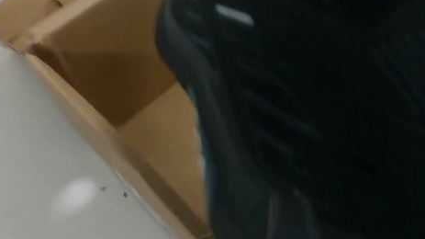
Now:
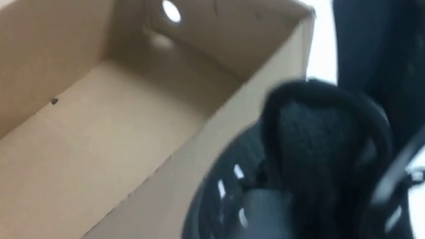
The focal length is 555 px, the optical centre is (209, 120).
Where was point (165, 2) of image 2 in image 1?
out of view
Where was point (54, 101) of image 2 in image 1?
hidden
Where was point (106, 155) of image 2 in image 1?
hidden
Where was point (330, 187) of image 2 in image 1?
moved
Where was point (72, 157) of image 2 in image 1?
hidden
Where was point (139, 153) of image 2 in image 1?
hidden
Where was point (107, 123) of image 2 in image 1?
hidden
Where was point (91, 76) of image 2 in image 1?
hidden
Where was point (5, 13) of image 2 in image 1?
out of view
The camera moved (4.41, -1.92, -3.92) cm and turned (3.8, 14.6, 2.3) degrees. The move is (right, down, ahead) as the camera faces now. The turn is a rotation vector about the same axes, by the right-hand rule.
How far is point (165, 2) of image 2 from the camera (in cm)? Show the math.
Match in image 1: out of view, so can't triangulate
Depth ≈ 57.4 cm
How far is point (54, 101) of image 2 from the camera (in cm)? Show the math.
Match in image 1: hidden, so can't triangulate
Depth ≈ 55.9 cm
